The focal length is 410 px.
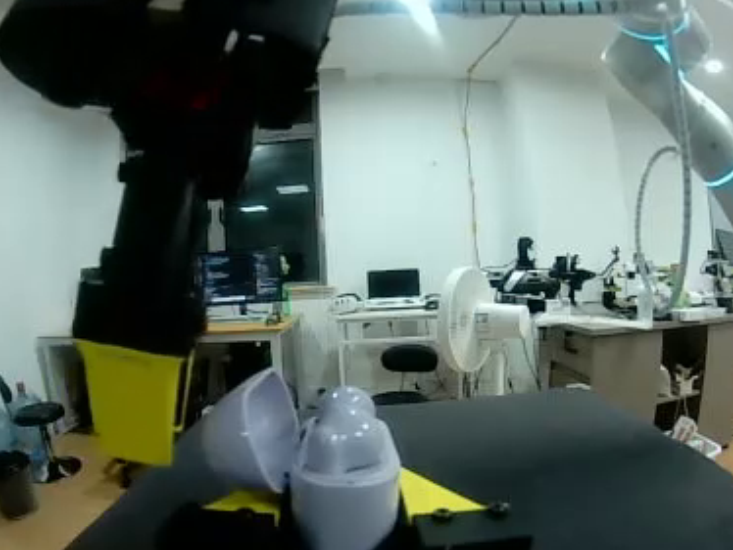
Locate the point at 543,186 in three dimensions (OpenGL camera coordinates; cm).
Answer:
(121.6, 62.3, -261.2)

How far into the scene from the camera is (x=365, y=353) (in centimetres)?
241.1

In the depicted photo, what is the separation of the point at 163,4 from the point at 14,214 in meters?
2.754

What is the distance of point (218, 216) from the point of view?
2.985 meters

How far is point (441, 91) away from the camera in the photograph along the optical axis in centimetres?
287.8

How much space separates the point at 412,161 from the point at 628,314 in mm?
1817

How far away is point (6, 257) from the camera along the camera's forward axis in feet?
5.796

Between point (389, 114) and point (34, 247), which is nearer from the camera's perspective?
point (34, 247)

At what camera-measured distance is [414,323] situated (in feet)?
7.813

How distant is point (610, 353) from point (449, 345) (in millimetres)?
673

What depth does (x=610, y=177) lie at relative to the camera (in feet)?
8.515

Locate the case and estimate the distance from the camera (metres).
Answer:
(342, 472), 0.080 metres

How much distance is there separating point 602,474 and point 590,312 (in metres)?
1.564

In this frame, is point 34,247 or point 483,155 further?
point 483,155

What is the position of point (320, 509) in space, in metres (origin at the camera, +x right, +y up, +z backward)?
(-0.009, -0.049, -0.076)

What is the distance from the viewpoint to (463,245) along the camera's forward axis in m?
2.839

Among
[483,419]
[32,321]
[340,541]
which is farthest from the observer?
[32,321]

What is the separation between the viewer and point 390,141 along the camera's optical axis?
2870 mm
